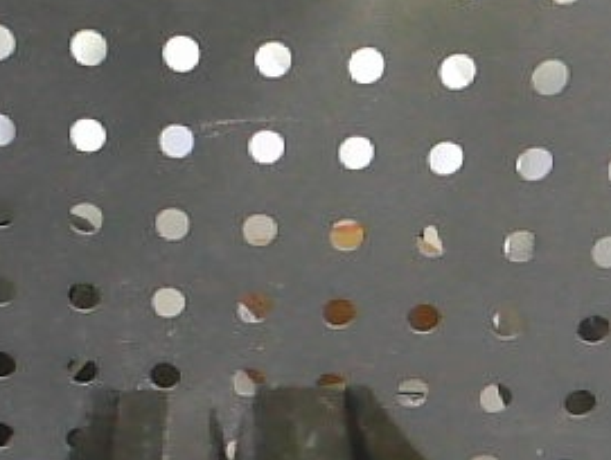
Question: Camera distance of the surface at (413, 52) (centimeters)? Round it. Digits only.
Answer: 19

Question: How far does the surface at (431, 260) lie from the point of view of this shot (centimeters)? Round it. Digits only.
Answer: 21

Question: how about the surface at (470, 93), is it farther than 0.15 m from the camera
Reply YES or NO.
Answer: YES

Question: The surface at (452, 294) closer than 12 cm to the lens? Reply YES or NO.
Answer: NO

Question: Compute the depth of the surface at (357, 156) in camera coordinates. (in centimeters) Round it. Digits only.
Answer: 20

